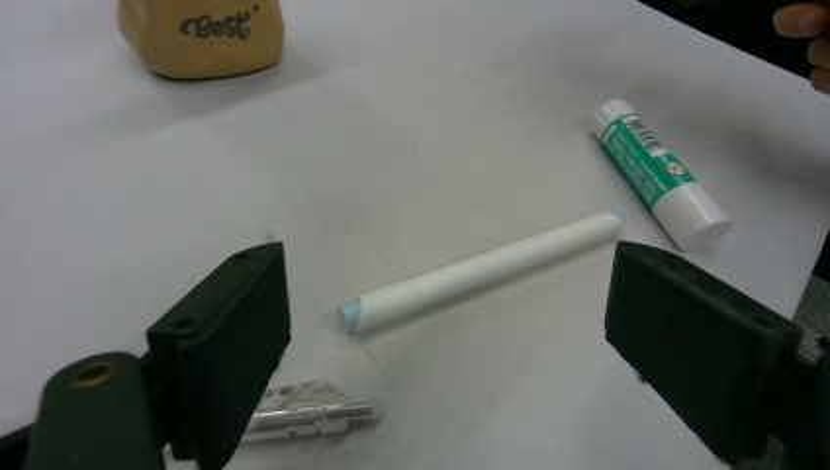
1. If this camera image were flipped horizontally twice, which side of the white stick seen at column 408, row 296 would the glue stick seen at column 695, row 222 be on: left or right?
Right.
2. To approach the white stick seen at column 408, row 296 from the side facing the glue stick seen at column 695, row 222, do I come in from the left or right, in the camera view?
Right.
